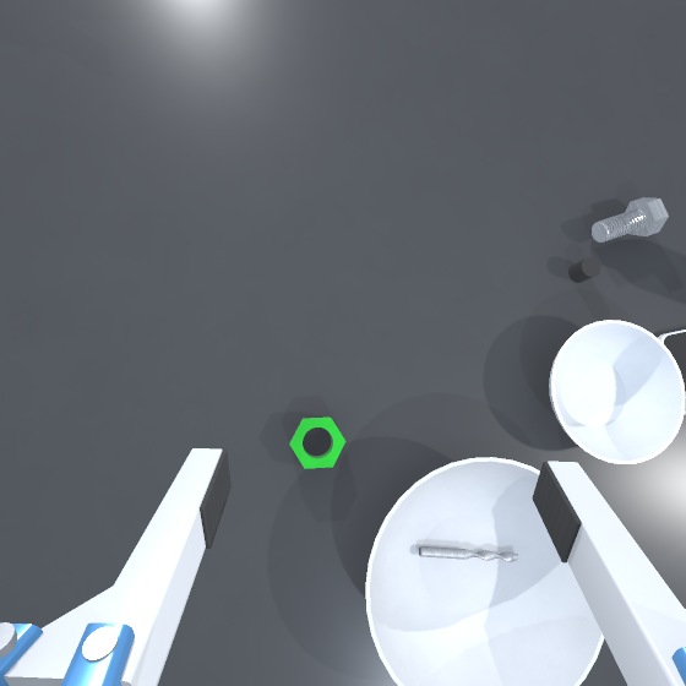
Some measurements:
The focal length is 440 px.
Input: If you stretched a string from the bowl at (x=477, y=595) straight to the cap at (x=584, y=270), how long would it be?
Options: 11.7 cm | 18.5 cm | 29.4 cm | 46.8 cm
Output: 29.4 cm
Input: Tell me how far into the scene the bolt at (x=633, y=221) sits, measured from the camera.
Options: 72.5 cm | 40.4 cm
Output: 40.4 cm
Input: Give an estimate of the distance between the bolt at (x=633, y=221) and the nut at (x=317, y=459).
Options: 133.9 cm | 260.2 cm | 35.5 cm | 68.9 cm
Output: 35.5 cm
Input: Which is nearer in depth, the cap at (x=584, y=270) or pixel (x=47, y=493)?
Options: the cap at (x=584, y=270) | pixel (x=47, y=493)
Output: pixel (x=47, y=493)
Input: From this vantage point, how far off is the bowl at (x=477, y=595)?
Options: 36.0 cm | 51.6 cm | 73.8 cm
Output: 36.0 cm
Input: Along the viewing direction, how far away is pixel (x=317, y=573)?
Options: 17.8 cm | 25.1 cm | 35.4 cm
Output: 35.4 cm
